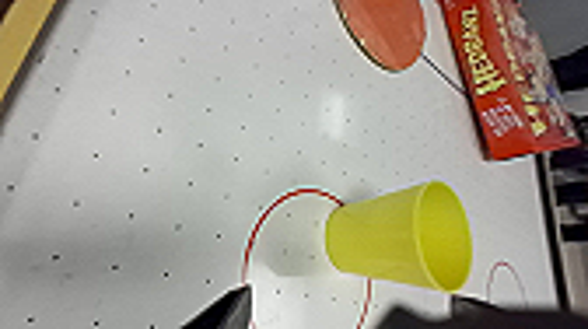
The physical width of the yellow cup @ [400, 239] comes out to 57 mm.
